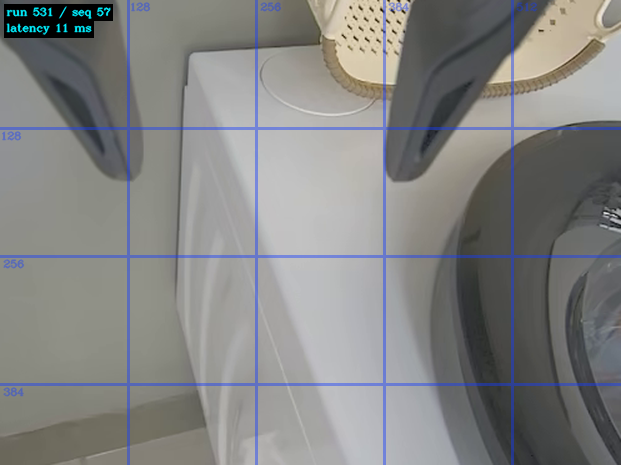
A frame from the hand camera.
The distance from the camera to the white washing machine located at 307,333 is 360 millimetres.
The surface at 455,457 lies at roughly 328 millimetres from the camera.
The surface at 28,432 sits 922 millimetres from the camera.
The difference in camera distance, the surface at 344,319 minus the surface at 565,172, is -61 millimetres.
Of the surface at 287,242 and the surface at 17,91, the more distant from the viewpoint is the surface at 17,91.
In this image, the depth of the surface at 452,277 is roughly 351 millimetres.
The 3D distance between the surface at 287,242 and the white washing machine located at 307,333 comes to 69 millimetres.
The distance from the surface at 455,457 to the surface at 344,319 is 100 millimetres.
